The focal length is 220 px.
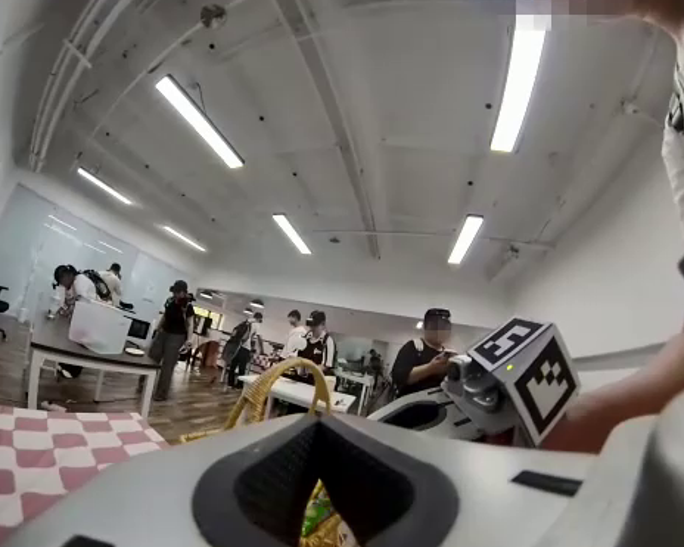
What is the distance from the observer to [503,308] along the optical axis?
389.2cm

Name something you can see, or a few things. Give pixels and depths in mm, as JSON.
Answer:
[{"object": "basket handle", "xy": [258, 389], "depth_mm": 173}]

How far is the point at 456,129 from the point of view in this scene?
6.569 ft

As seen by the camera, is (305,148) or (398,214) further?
(398,214)

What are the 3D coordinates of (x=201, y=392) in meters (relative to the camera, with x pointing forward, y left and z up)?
(2.500, 2.004, -1.704)

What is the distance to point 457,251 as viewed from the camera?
118.41 inches

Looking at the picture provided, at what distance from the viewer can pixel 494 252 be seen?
3672 millimetres

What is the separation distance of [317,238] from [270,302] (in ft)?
6.162

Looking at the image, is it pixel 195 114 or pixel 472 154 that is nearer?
pixel 195 114

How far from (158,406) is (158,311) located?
11.275ft

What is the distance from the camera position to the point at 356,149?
255.3 centimetres

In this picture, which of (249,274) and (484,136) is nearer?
(484,136)

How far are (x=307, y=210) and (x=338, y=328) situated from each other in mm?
2616

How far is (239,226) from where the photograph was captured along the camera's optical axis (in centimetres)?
497.6

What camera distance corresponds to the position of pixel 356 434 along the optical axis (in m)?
0.077

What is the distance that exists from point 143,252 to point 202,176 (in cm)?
237.5

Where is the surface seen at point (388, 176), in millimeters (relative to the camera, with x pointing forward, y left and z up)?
(2844, -619, 1272)

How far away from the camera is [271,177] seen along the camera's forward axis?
3372 millimetres
